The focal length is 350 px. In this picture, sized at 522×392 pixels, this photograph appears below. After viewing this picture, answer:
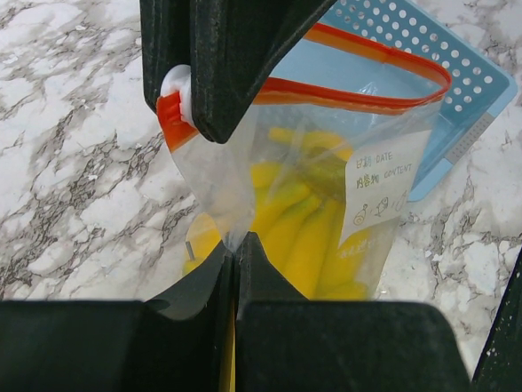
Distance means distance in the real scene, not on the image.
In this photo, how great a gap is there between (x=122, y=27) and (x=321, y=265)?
0.369 meters

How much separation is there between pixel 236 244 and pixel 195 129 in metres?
0.046

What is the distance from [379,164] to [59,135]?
31.9 cm

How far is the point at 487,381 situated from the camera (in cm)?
31.4

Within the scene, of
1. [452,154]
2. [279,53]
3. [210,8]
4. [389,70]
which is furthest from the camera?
[389,70]

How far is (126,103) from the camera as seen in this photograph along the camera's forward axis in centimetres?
38.0

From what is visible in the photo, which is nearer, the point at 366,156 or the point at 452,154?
the point at 366,156

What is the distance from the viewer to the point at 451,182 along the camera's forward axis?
0.397 meters

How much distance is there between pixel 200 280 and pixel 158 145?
29.8cm

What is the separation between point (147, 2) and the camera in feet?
0.273

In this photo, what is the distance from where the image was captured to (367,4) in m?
0.425

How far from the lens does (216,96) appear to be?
8.5 cm

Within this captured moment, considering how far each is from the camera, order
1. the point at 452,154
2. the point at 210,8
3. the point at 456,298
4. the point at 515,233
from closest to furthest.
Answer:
the point at 210,8, the point at 452,154, the point at 456,298, the point at 515,233

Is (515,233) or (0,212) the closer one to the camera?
(0,212)

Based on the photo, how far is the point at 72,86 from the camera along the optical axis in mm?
379

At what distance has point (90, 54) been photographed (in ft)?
1.309

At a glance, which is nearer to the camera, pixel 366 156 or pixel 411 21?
pixel 366 156

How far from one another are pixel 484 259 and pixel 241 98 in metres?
0.373

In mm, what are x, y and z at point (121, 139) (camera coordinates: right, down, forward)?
(-146, -59, 361)

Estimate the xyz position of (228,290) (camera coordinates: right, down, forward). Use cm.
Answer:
(-0.8, 2.4, 8.9)

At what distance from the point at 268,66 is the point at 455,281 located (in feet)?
1.115

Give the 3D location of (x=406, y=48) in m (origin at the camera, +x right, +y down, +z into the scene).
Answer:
(0.174, -0.176, 0.415)

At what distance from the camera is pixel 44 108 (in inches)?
14.29
